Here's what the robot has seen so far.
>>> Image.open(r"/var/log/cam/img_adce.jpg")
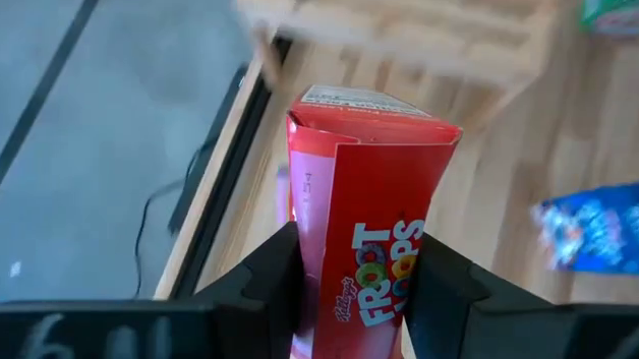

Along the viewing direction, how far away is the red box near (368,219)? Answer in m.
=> roughly 0.075 metres
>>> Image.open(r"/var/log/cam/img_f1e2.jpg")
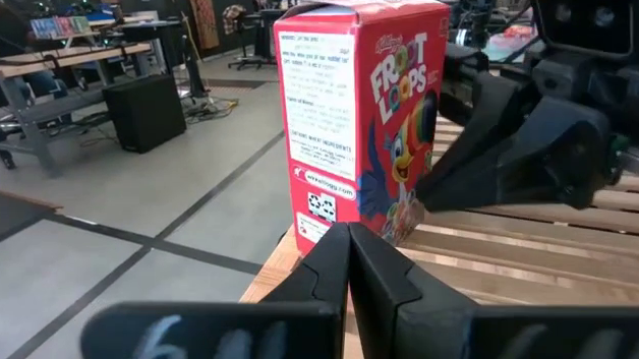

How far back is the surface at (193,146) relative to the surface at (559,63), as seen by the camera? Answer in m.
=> roughly 2.865 metres
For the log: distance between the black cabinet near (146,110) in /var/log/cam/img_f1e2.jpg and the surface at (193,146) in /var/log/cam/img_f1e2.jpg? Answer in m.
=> roughly 0.502 metres
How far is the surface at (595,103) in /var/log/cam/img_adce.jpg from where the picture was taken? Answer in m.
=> roughly 0.406 metres
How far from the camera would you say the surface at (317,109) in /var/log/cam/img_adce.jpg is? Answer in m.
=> roughly 0.078 metres
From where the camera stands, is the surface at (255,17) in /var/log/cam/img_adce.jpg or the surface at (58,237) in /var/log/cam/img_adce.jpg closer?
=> the surface at (255,17) in /var/log/cam/img_adce.jpg
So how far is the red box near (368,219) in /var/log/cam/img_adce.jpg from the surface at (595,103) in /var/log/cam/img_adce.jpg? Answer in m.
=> roughly 0.482 metres
